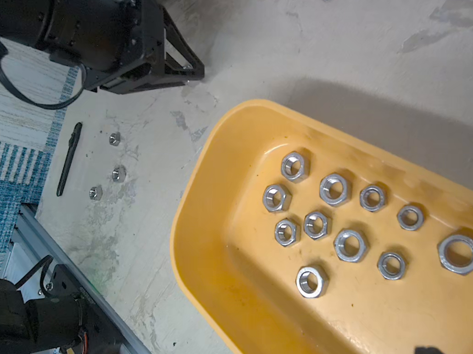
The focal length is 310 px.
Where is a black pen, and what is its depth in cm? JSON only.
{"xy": [77, 130], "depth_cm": 54.1}
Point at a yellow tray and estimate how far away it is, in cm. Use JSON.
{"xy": [325, 349], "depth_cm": 25.1}
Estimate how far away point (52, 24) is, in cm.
21.2
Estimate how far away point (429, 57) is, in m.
0.24
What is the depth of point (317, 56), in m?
0.30
